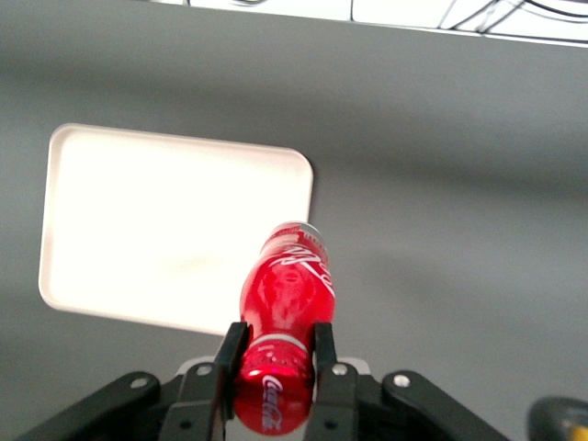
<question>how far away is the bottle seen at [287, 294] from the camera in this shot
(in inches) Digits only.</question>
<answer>5.9</answer>
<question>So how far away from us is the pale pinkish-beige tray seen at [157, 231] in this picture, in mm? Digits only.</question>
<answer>508</answer>
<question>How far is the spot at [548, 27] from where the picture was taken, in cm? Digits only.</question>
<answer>46.5</answer>
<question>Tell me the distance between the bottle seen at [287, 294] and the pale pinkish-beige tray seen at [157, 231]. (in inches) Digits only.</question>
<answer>16.1</answer>
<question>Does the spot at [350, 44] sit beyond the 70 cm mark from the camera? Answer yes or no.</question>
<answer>No</answer>
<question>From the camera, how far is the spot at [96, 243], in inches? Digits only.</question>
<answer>20.2</answer>
